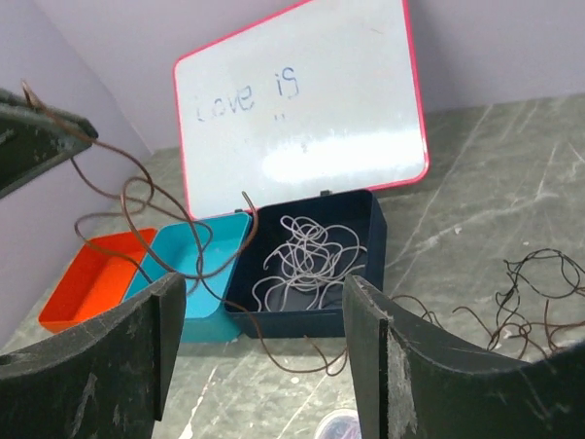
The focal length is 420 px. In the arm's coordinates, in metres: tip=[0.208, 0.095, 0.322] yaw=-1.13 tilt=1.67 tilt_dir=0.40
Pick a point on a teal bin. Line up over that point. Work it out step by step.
Teal bin: pixel (210, 326)
Going straight down, the gripper lands: below the picture
Gap right in the picture ~ -0.216 m
Gap up in the picture ~ 0.208 m
Picture right, in the arm's axes = (cos(yaw), sin(yaw)) = (cos(-1.13), sin(-1.13)) = (0.427, -0.904)
Picture up, in the arm's axes = (-sin(yaw), cos(yaw)) = (0.904, 0.427)
Move = gap right * picture right + gap up * picture up = -0.216 * (0.427, -0.904) + 0.208 * (0.904, 0.427) = (0.096, 0.284) m
Target = tip + move = (0.208, 0.095) + (0.096, 0.284) = (0.304, 0.379) m
Length of the move = sqrt(0.096**2 + 0.284**2) = 0.300 m
Already lined up (within 0.02 m)? 0.300 >= 0.02, so no
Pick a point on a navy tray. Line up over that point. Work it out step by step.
Navy tray: pixel (350, 208)
Going straight down, the gripper lands: below the picture
Gap right in the picture ~ -0.016 m
Gap up in the picture ~ 0.349 m
Picture right, in the arm's axes = (cos(yaw), sin(yaw)) = (cos(-1.13), sin(-1.13)) = (0.427, -0.904)
Picture up, in the arm's axes = (-sin(yaw), cos(yaw)) = (0.904, 0.427)
Move = gap right * picture right + gap up * picture up = -0.016 * (0.427, -0.904) + 0.349 * (0.904, 0.427) = (0.309, 0.163) m
Target = tip + move = (0.208, 0.095) + (0.309, 0.163) = (0.517, 0.258) m
Length of the move = sqrt(0.309**2 + 0.163**2) = 0.349 m
Already lined up (within 0.02 m)? 0.349 >= 0.02, so no
